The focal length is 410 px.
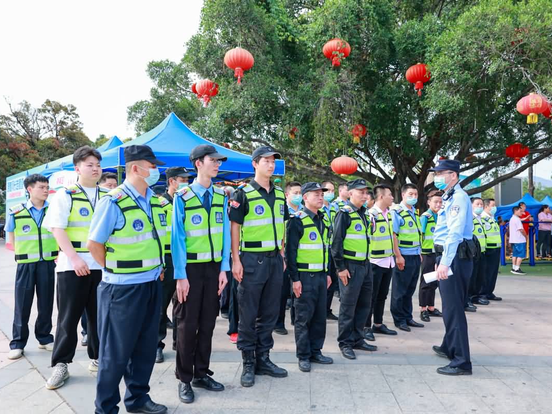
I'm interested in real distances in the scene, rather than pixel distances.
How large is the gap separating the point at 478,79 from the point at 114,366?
9911 mm

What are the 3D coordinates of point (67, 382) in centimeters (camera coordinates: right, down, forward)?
(-186, 156, 372)

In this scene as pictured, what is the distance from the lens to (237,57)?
8.69m

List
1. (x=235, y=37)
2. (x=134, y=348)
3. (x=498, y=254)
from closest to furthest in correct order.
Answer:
(x=134, y=348)
(x=498, y=254)
(x=235, y=37)

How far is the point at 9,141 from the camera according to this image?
89.0 feet

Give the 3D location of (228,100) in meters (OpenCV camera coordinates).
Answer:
(-1.37, -3.07, 11.91)

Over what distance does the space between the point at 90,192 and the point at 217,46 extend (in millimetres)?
8897

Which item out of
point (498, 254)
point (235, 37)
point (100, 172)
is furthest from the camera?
point (235, 37)

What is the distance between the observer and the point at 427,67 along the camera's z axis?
1006 cm

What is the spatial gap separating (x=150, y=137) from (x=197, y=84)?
4.17 metres

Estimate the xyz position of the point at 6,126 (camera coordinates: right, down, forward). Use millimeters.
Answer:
(-18648, -5573, 28995)

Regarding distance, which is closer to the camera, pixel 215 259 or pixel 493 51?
pixel 215 259

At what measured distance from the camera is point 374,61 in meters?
11.6

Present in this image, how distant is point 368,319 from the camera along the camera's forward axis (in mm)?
4798

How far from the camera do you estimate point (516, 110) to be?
1224 cm

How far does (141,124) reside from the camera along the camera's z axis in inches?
744

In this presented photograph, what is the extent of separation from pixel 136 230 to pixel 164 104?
1630 cm

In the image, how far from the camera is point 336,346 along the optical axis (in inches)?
188

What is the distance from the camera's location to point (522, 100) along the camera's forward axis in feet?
26.2

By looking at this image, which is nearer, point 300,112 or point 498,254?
point 498,254

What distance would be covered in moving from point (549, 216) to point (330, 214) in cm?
1020

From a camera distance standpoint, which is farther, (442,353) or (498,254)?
(498,254)

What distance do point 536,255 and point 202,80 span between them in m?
12.5
